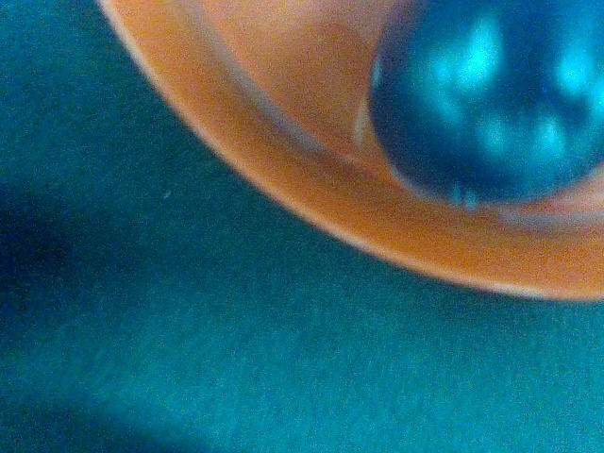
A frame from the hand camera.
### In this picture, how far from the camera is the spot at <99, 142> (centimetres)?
~12.1 cm

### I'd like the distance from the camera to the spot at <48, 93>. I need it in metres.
~0.122 m

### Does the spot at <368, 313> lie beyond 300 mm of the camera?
No

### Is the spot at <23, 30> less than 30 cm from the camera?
Yes

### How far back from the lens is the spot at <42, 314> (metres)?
~0.122 m

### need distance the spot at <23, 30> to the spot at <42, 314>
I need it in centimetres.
~6.0 cm

